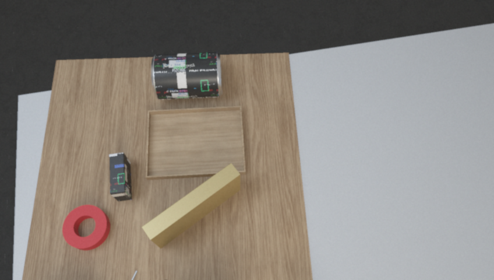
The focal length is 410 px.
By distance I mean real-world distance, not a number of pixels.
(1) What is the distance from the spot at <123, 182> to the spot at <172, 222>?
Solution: about 110 mm
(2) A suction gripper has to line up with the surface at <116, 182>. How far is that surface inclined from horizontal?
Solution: about 0°
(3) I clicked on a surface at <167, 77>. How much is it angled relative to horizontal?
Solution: about 33°
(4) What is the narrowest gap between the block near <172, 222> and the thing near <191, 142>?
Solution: about 8 mm
